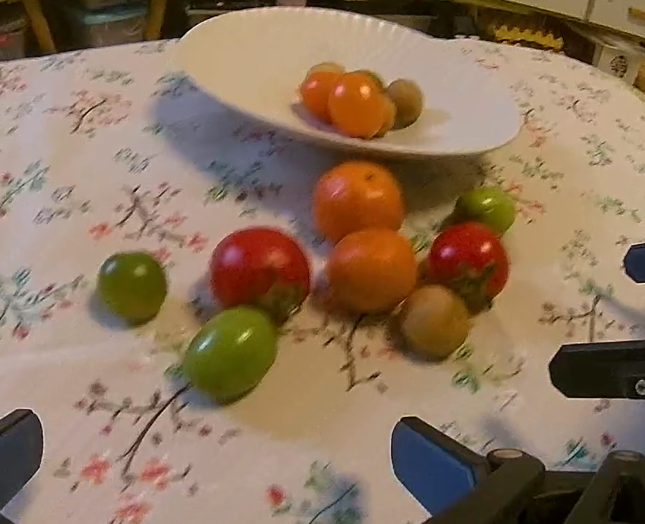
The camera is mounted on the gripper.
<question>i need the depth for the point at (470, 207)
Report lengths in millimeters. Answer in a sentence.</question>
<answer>The distance from the camera to the point at (470, 207) is 263 mm.</answer>
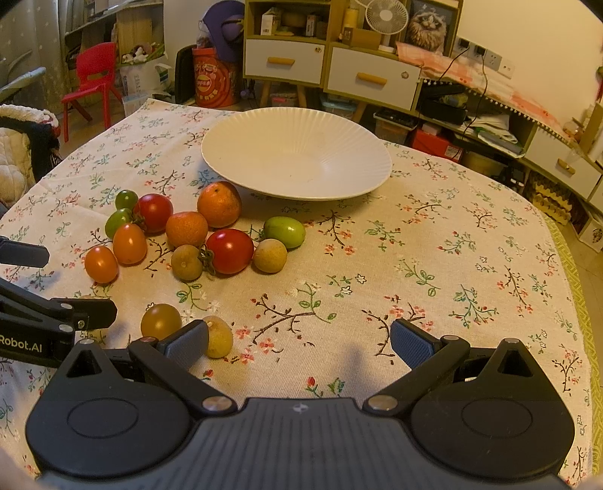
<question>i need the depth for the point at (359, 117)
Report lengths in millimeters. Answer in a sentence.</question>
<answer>The distance from the camera to the point at (359, 117) is 1110 mm.</answer>
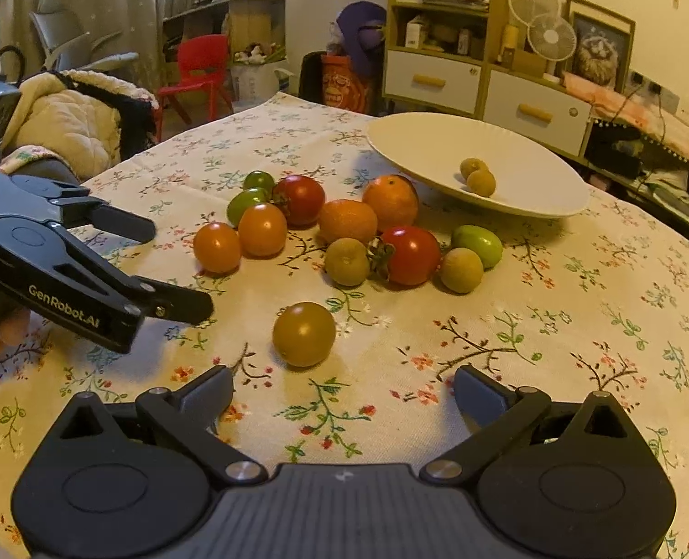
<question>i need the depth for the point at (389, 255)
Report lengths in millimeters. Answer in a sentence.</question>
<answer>The distance from the camera to the point at (389, 255) is 184 mm.</answer>
